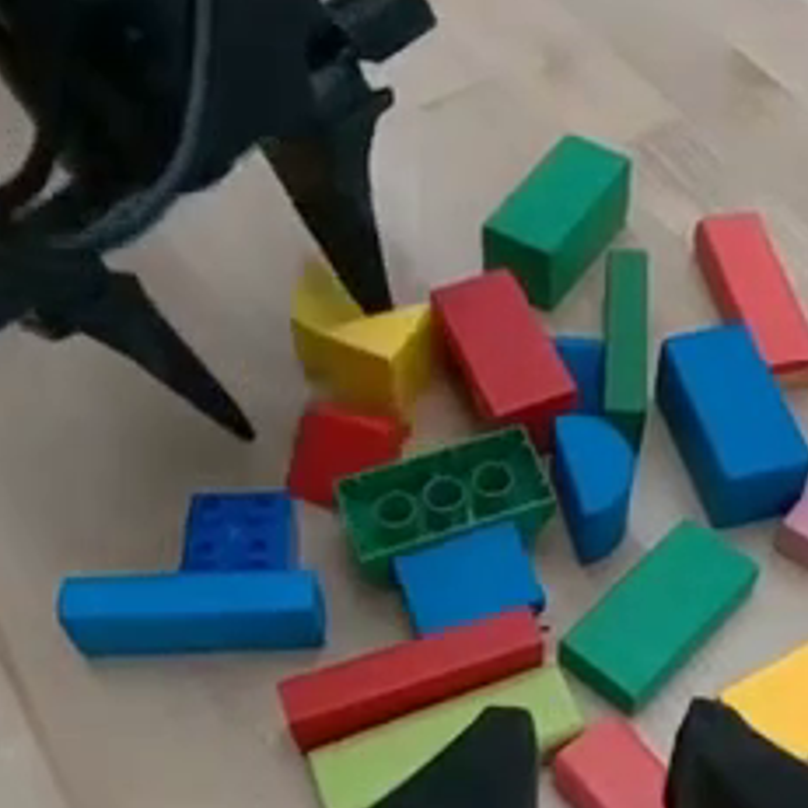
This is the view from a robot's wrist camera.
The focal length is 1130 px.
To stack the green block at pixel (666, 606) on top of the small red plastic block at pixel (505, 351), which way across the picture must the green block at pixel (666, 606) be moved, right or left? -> Left.
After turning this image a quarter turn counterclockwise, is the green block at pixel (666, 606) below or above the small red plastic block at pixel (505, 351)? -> Above.
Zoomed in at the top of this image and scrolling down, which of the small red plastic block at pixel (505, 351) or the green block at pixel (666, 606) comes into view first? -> The small red plastic block.
